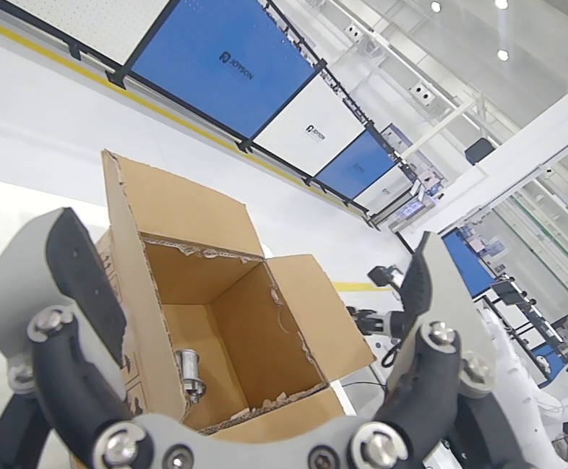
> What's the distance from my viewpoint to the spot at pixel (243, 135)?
Its depth is about 335.2 cm.
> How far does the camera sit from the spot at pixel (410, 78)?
645.3 cm from the camera.
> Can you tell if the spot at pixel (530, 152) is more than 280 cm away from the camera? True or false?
True
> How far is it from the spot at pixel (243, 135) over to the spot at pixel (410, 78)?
Looks like 455.1 cm.
